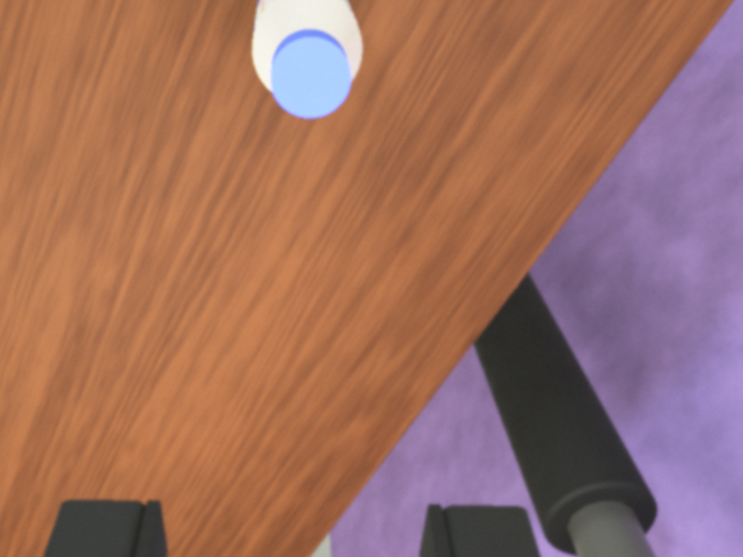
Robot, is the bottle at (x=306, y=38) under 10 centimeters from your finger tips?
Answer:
No.
